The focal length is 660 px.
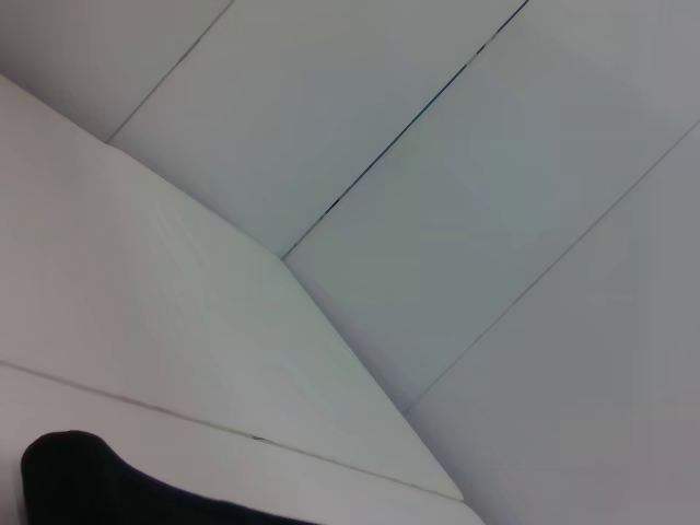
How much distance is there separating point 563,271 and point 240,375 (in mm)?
547

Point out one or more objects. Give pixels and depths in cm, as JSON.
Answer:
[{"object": "pale worktop", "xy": [131, 306], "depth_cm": 55.4}]

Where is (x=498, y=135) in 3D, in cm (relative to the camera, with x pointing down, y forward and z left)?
(-21.4, 108.4, -25.2)

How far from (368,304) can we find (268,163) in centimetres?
28.4

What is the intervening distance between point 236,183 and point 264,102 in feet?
0.459

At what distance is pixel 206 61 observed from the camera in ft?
3.147

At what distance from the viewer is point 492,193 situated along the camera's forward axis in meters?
1.056

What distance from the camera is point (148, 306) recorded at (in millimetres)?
580

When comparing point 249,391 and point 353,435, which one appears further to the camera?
point 353,435

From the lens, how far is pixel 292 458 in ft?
1.844

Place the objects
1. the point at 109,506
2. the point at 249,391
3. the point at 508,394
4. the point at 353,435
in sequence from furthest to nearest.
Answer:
the point at 508,394
the point at 353,435
the point at 249,391
the point at 109,506

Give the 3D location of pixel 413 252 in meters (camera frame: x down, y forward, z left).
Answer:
(-0.024, 1.088, -0.117)

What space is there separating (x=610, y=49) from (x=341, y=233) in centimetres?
51.6

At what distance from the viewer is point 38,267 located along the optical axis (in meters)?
0.485

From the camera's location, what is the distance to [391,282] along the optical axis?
1.090m

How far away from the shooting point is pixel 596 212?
0.968m

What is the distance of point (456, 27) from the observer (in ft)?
3.641

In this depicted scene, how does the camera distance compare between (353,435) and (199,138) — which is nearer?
(353,435)
